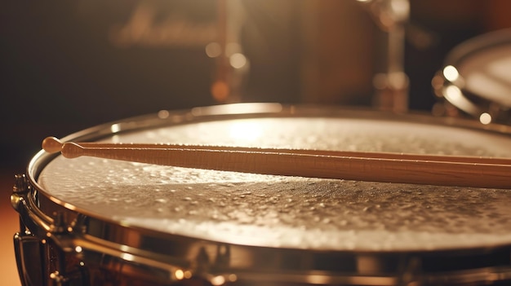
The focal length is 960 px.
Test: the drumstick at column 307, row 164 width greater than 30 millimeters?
No

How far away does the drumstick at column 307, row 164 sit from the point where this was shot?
I'd say 594 millimeters.

